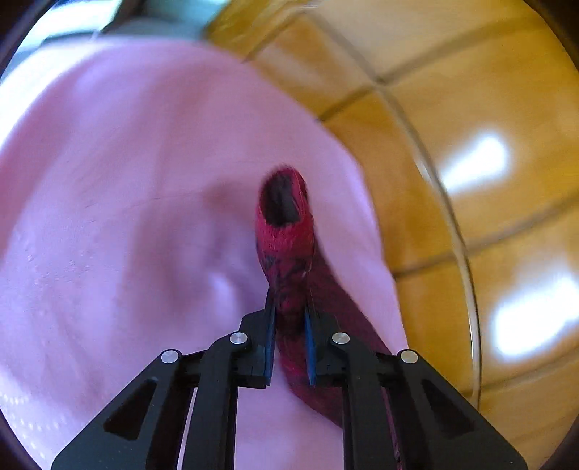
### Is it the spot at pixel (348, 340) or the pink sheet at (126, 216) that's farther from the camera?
The pink sheet at (126, 216)

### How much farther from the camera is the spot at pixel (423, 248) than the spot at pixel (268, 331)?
31.3 centimeters

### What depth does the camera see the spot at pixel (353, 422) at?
4.2 centimeters

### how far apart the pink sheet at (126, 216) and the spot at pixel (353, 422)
15.2 centimeters

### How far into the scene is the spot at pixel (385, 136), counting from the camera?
39.1 centimeters

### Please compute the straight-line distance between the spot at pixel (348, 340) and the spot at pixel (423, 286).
43.2 centimeters

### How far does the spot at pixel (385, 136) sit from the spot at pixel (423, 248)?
23.9 centimeters

